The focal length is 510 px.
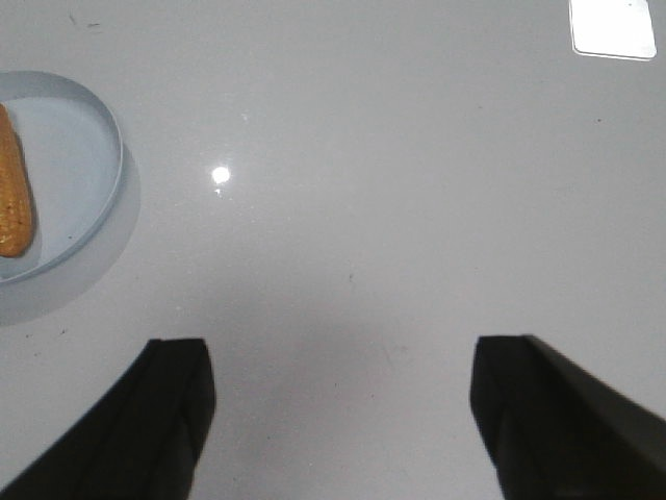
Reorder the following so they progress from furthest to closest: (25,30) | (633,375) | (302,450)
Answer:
(25,30) → (633,375) → (302,450)

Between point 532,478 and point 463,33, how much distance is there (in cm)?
45.4

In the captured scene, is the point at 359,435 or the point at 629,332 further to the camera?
the point at 629,332

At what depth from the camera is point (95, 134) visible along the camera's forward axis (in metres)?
0.416

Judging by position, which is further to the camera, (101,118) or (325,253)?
(101,118)

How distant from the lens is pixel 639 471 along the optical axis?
2.71 inches

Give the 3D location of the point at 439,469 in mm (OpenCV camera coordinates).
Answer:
(69, 144, 322)

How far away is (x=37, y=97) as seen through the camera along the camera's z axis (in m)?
0.430

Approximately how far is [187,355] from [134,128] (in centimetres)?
36.1

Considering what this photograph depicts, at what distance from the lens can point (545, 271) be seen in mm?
376

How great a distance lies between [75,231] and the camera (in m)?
0.382

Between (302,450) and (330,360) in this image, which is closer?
(302,450)

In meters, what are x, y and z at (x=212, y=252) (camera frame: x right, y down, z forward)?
(-0.086, 0.011, 0.377)

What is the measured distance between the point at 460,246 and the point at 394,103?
137 mm

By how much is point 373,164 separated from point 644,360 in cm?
23.6

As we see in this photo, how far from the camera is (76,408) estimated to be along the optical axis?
33.3 centimetres

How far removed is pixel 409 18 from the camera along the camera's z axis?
474 millimetres

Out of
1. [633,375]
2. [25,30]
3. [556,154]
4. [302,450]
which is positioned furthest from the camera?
[25,30]

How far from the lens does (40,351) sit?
0.347 metres

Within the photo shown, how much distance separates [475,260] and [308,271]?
0.123 m

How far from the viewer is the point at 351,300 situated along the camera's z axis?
364 mm

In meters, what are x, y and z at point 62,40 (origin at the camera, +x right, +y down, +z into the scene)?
(-0.235, -0.174, 0.456)

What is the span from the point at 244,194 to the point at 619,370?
29.3 centimetres
